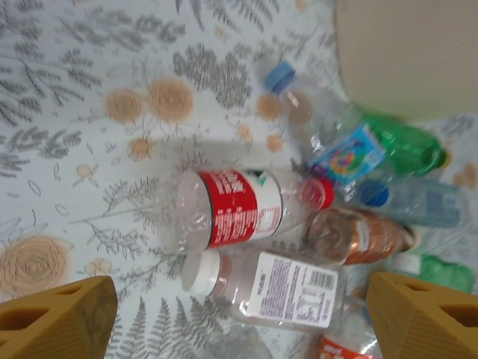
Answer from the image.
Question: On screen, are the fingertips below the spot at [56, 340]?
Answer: nope

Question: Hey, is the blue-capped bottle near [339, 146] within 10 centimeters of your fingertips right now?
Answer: nope

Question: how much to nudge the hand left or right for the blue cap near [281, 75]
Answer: 4.1 centimeters right

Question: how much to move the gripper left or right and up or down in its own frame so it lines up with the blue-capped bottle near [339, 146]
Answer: 9.6 centimeters right / 2.0 centimeters down

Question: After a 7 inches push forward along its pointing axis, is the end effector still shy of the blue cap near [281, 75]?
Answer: yep

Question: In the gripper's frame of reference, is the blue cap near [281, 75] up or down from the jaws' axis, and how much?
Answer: 4.0 centimeters up

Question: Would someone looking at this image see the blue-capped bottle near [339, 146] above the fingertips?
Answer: yep

